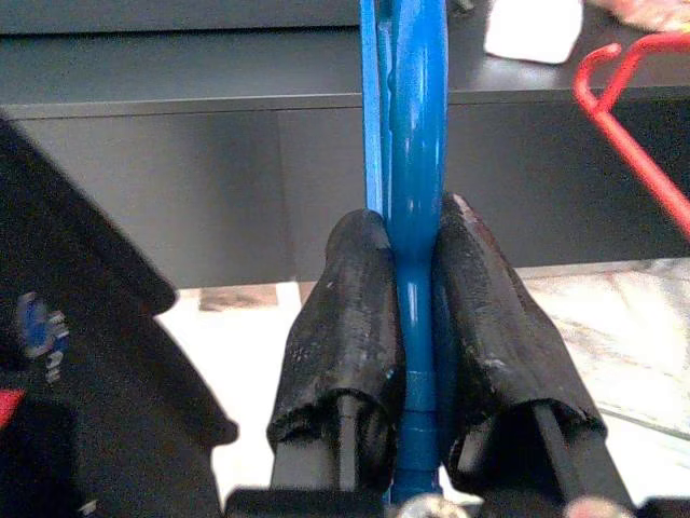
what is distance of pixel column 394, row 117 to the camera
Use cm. 7.0 centimetres
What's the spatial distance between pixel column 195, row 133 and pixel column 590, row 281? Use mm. 986 millimetres
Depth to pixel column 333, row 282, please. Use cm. 6.8 centimetres
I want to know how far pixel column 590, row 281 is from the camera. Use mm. 1058 millimetres
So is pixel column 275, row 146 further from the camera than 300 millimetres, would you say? yes
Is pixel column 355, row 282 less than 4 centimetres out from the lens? no
